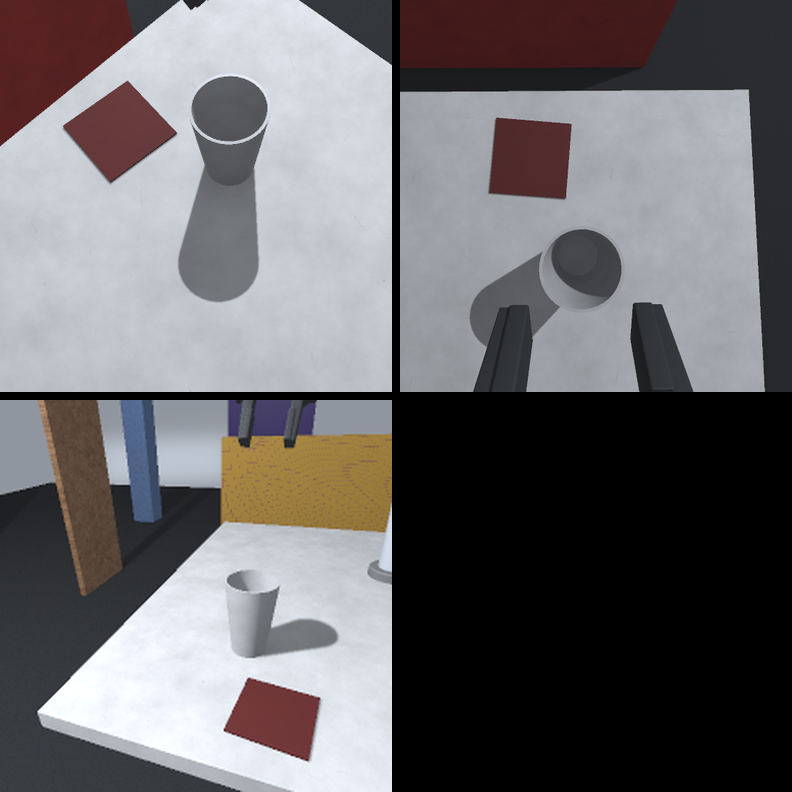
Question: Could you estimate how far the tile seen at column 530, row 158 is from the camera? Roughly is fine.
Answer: around 42 centimeters

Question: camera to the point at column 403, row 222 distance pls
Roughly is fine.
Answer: around 40 centimeters

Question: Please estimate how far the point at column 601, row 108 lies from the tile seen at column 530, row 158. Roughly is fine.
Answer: around 11 centimeters

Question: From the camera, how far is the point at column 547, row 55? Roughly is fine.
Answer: around 98 centimeters

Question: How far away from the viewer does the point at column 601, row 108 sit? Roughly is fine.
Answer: around 43 centimeters

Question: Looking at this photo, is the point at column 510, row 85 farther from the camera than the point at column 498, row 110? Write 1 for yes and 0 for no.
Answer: 1

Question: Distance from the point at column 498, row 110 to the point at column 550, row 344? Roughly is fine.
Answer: around 29 centimeters

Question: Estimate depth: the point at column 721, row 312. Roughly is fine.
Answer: around 43 centimeters

